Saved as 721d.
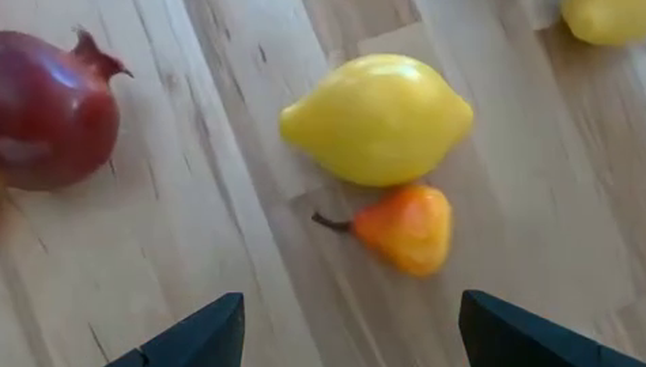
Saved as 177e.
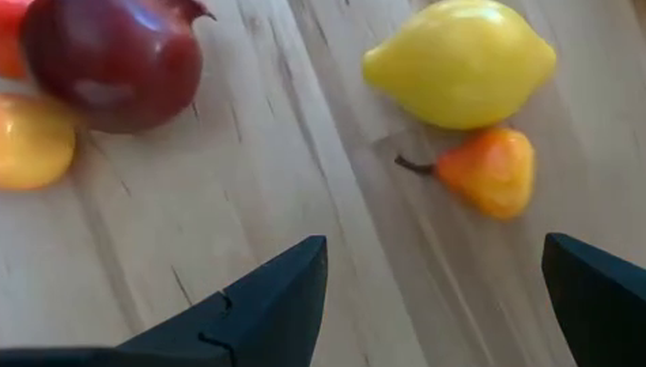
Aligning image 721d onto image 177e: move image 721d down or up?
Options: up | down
up
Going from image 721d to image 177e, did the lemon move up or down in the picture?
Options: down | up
up
